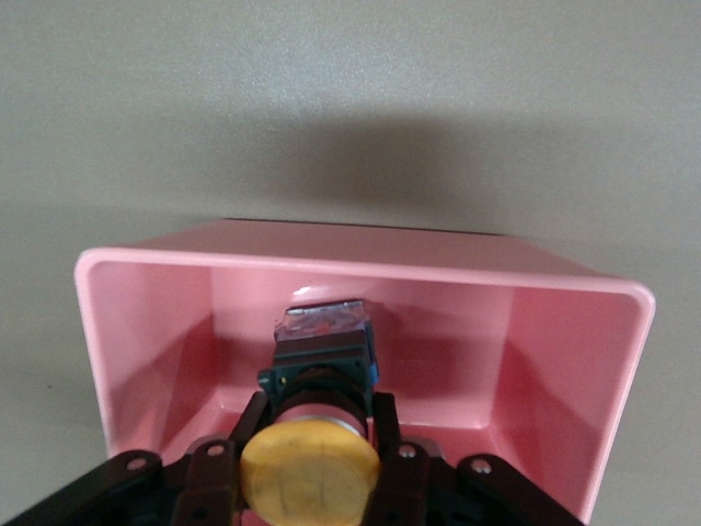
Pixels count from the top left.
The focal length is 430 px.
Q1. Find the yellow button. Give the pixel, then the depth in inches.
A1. 310,472, 4.2 inches

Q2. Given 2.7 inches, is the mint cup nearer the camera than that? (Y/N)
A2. I can't see the mint cup here.

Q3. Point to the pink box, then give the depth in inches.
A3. 154,330, 5.4 inches

